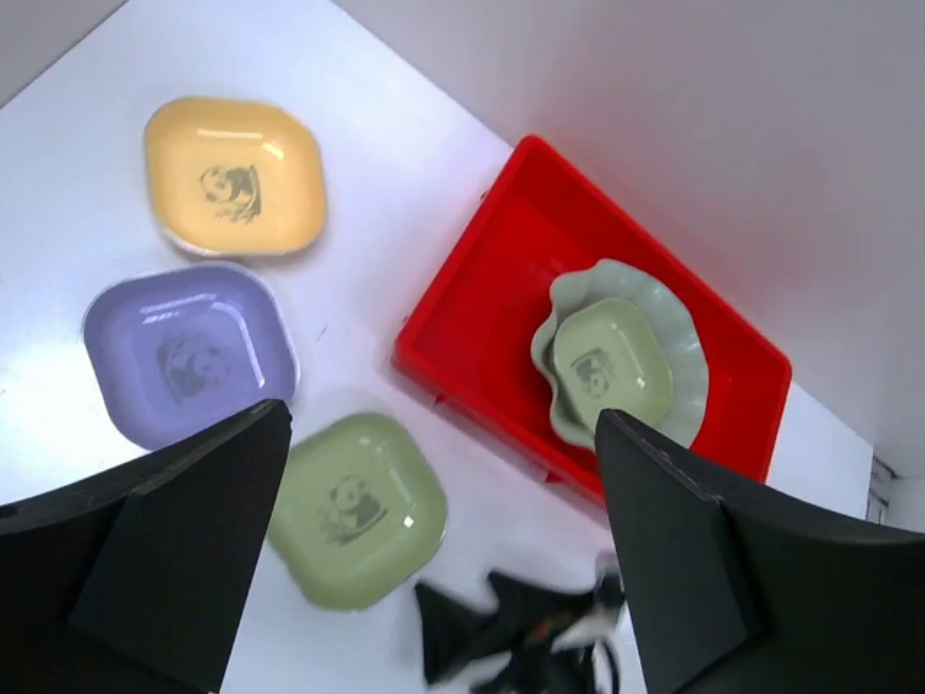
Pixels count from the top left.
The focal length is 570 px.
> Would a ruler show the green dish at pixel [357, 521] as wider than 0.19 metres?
no
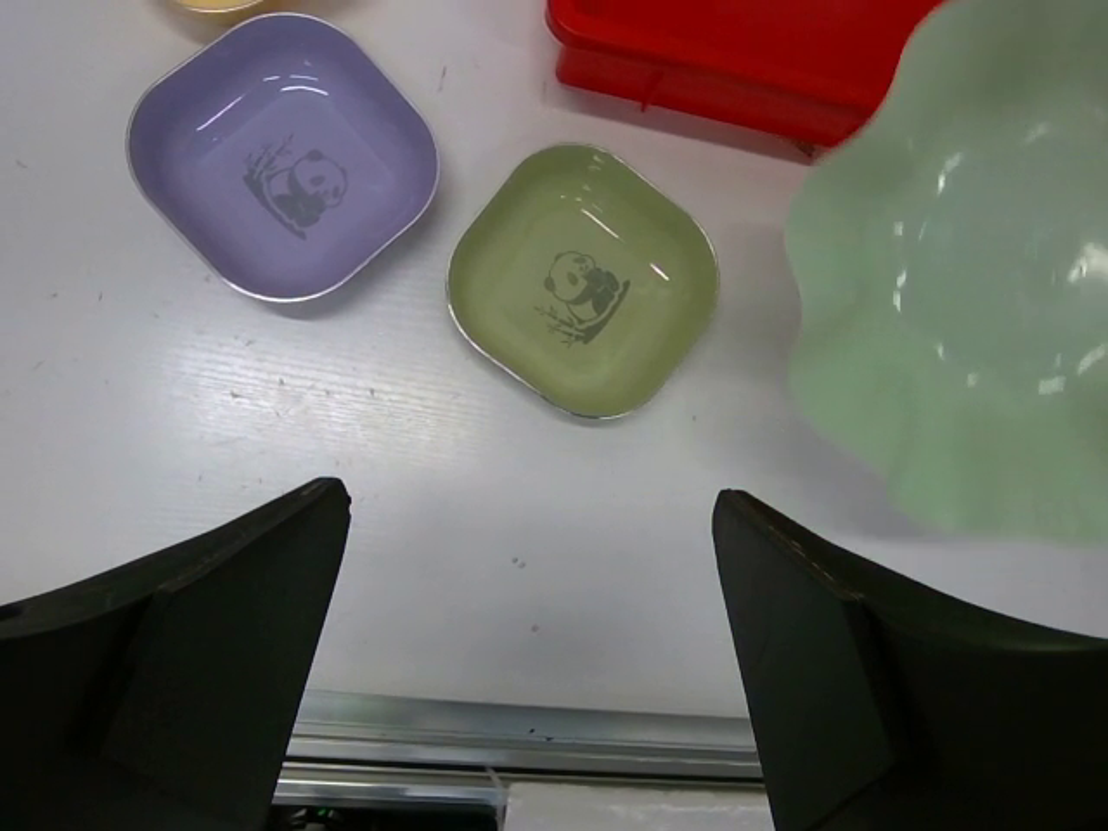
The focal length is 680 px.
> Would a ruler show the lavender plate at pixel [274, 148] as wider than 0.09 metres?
yes
